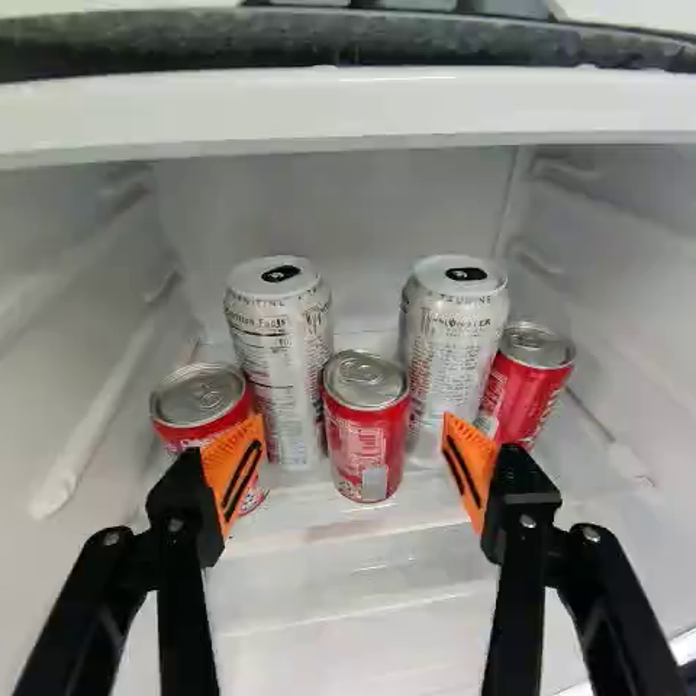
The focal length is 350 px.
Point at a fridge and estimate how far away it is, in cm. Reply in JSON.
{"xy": [73, 192], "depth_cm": 21.5}
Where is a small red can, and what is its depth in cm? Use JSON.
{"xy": [366, 398], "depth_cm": 20.0}
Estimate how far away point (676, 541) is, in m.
0.25
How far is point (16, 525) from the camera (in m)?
0.15
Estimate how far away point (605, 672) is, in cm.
8.8
